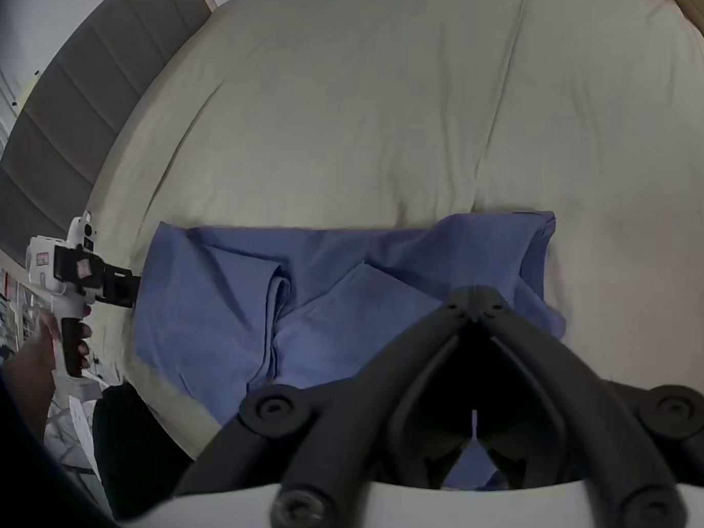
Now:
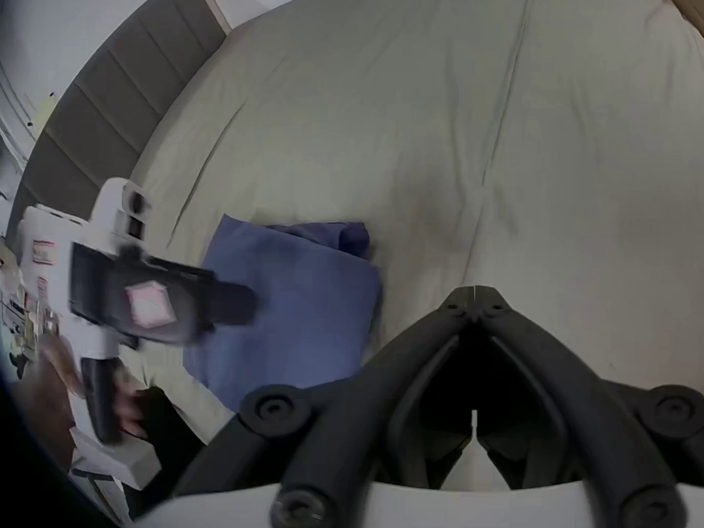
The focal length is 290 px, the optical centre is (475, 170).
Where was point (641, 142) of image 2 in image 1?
[642, 140]
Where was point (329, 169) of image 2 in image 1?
[308, 155]
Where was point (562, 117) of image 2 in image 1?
[561, 109]
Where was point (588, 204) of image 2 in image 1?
[588, 203]
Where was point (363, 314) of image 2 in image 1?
[342, 318]
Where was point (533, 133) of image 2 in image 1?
[530, 125]
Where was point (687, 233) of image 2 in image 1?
[688, 238]
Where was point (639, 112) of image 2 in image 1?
[640, 109]
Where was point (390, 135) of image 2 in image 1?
[375, 121]
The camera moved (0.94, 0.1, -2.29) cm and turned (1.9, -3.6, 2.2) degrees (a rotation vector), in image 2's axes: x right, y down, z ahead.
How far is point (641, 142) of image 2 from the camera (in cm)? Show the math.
Match in image 1: (642, 140)
Lens distortion: too large to triangulate
Depth by eye ≈ 28.6 cm
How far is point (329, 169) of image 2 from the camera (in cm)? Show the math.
Match in image 1: (308, 155)
Lens distortion: too large to triangulate
Depth by eye ≈ 31.5 cm
